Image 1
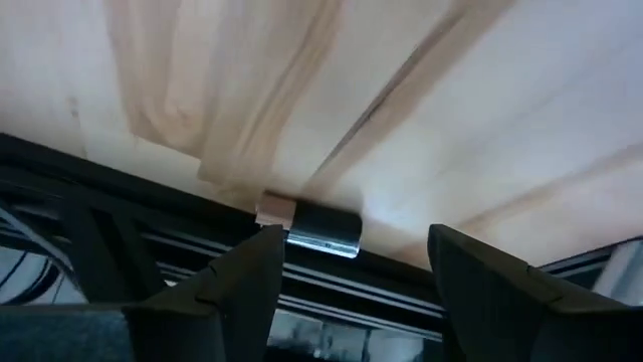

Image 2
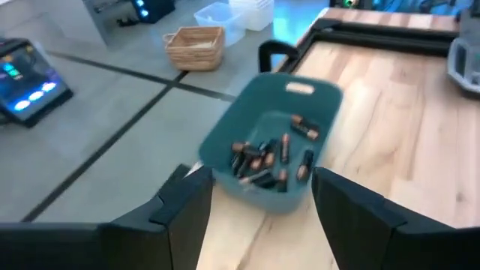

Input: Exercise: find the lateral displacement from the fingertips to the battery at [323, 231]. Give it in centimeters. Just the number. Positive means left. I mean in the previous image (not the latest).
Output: 1.1
